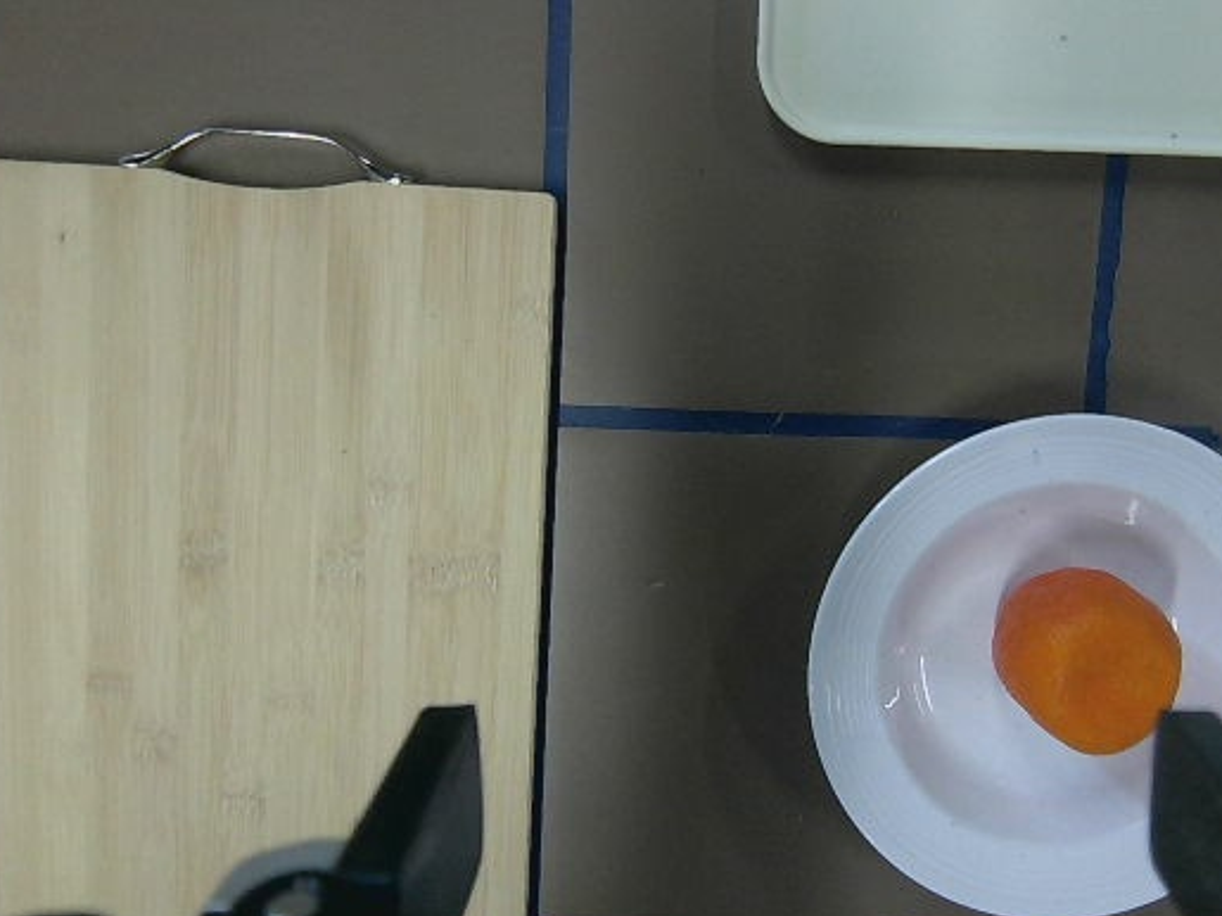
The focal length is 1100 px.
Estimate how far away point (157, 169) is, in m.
0.450
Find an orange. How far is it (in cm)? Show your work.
Position in the image: (1085, 649)
Endpoints: (1040, 723), (1131, 587)
Size in the image = √((1131 − 1040)² + (723 − 587)²) = 164 px
Physical size ≈ 6.6 cm
Distance from the camera = focal length × physical size / size in the image = 1100 × 6.6 / 164 = 44.3 cm
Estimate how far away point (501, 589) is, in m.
0.472
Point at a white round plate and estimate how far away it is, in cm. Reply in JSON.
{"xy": [1016, 827], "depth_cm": 49.2}
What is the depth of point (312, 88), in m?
0.462
